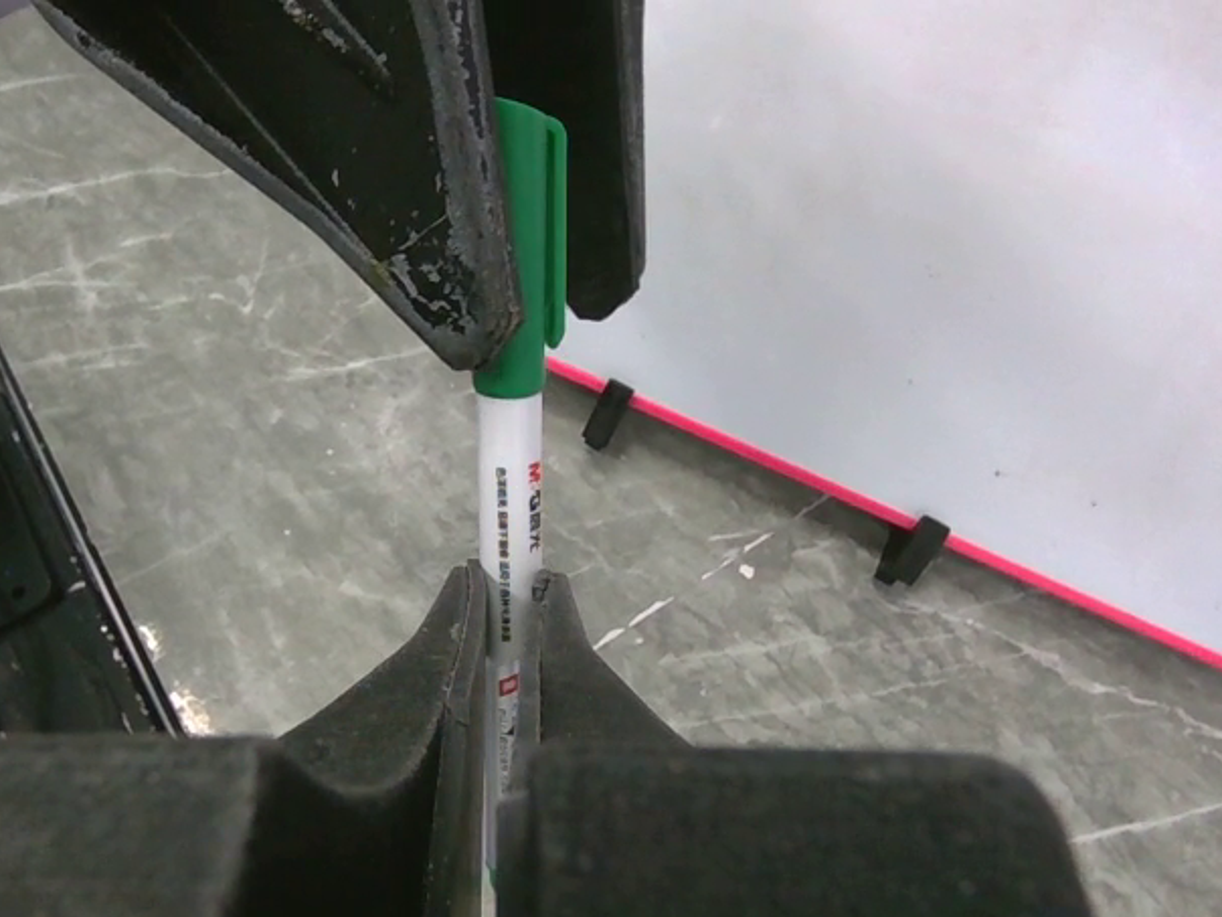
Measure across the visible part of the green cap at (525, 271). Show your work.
Actual size ≈ 3.9 cm
Edge pixels: (515, 397), (539, 112)
Apparent size = √((539 - 515)² + (397 - 112)²) = 286 px
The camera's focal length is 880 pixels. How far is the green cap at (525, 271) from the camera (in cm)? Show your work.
Depth = focal length × actual size / apparent size = 880 × 3.9 / 286 = 12.0 cm
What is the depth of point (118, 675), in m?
0.39
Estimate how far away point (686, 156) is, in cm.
38.2
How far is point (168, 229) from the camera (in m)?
0.47
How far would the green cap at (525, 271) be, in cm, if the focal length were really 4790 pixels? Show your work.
Depth = focal length × actual size / apparent size = 4790 × 3.9 / 286 = 65.3 cm
